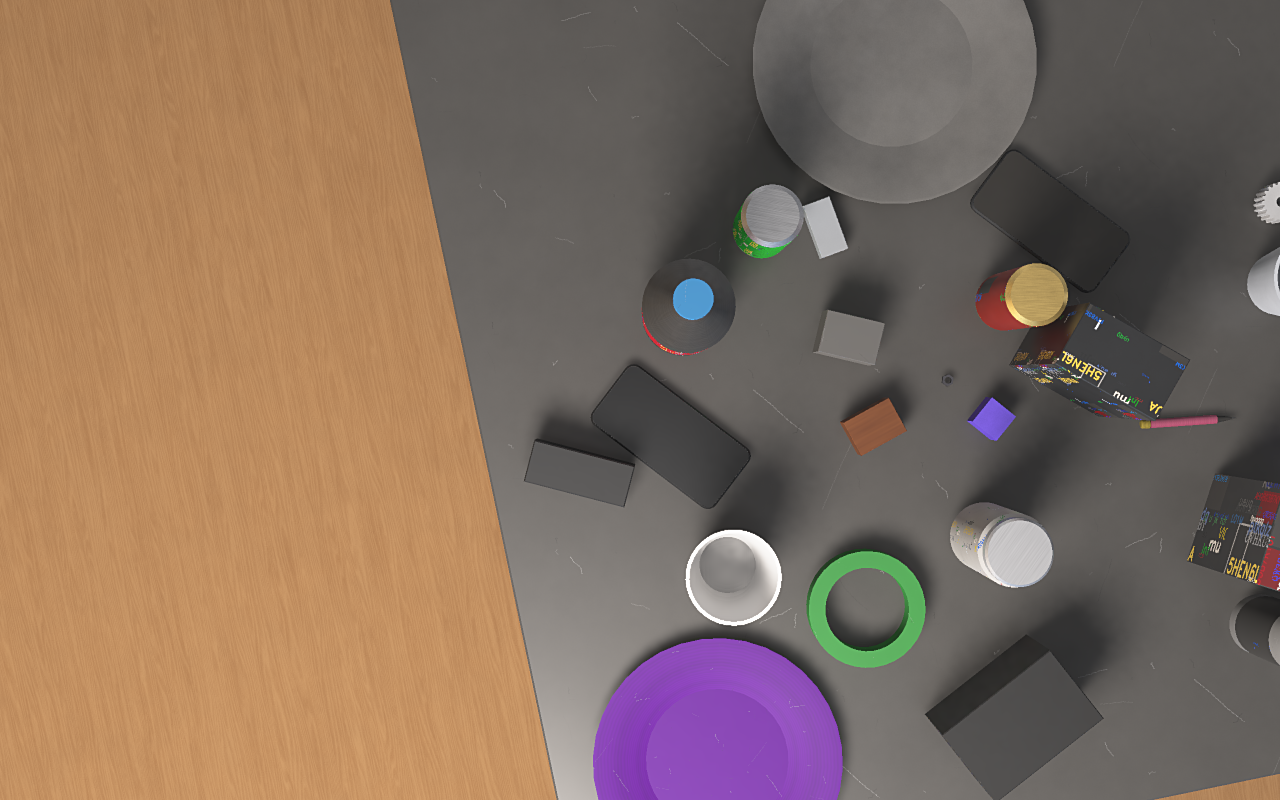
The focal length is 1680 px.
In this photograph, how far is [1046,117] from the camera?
154.6 cm

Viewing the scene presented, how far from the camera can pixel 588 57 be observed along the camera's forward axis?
1545 mm

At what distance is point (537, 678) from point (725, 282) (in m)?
0.435

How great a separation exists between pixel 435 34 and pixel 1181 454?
0.787 m

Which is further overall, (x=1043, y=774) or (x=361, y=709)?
(x=361, y=709)

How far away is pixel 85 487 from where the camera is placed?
239.3 cm

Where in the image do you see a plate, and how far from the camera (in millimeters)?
(894, 90), 1541 millimeters

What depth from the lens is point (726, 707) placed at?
154.8 cm

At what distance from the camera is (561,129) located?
1.546 meters

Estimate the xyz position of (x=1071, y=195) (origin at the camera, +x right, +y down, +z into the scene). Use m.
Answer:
(0.395, -0.187, 1.538)

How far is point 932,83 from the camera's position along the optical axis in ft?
5.056

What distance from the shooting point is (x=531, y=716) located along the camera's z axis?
2.397m

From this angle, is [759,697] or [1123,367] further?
[759,697]

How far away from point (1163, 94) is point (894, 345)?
33.8 centimetres

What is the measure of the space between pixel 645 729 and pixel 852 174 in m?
0.542

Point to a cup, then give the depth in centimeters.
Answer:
(733,577), 154.7 centimeters

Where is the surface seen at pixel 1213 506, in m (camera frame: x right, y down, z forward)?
(0.520, 0.097, 1.526)

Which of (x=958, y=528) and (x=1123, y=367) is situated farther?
(x=958, y=528)

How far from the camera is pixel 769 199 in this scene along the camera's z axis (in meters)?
1.413
